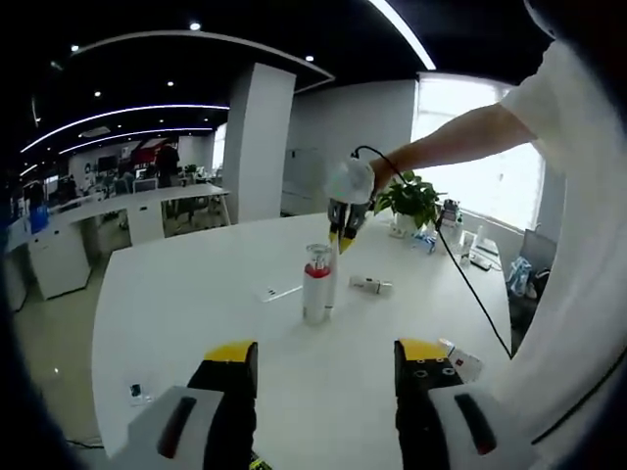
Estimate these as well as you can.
Which is closer to where the photo was taken from, the spot at [463, 216] or the spot at [155, 296]? Tell me briefly.
Answer:
Should be the spot at [155, 296].
Is the spot at [468, 247] out past 50 cm from the camera? Reply YES or NO.
Answer:
YES
For the log: distance between the spot at [309, 85] and the spot at [463, 216]? Tell me briefly.
Answer:
It comes to 316.1 cm.
